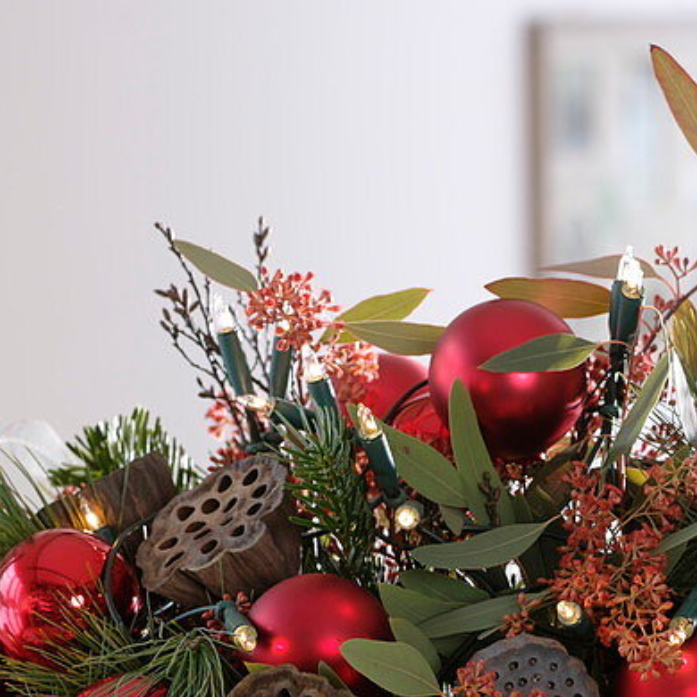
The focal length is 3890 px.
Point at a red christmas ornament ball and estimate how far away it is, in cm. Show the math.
Pixel: (506, 395)
Opposite edges: (461, 313), (551, 445)
Size in pixels = √((551 - 461)² + (445 - 313)²) = 160 px
Real size ≈ 6.1 cm
Depth = focal length · real size / size in pixels = 3890 · 6.1 / 160 = 148.3 cm
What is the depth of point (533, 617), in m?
1.485
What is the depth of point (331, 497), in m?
1.507
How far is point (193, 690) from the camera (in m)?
1.455
